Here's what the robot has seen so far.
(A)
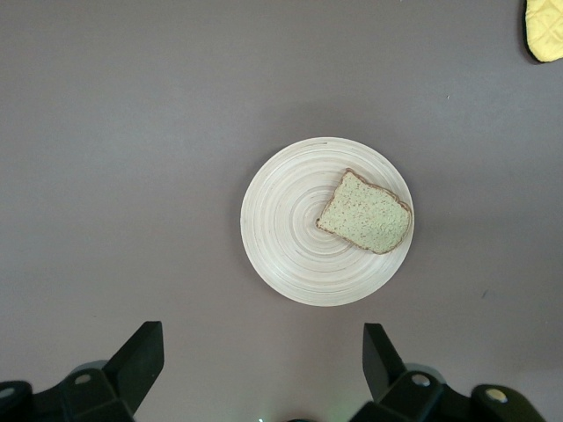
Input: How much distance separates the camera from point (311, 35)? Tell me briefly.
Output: Close to 58.0 centimeters.
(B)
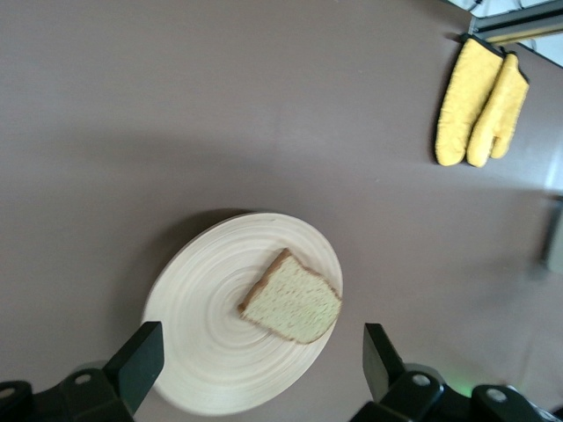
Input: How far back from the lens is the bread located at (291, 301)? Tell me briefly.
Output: Close to 51.0 centimeters.
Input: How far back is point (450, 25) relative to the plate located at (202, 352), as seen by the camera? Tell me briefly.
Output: Depth difference is 12.4 centimeters.
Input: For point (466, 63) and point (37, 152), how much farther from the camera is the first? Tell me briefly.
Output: That's about 27.2 centimeters.
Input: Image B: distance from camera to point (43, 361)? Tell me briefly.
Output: I'd say 38.7 centimeters.
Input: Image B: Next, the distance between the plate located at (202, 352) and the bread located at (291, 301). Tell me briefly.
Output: Estimated: 14.6 centimeters.
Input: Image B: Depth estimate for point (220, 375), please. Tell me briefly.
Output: The camera is 50.0 centimeters from point (220, 375).
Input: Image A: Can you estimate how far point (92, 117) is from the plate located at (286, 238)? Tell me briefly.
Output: Somewhere around 41.2 centimeters.
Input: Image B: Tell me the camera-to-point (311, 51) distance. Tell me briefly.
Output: It's roughly 47.5 centimeters from the lens.
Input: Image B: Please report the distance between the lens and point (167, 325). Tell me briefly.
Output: Its depth is about 43.2 centimeters.
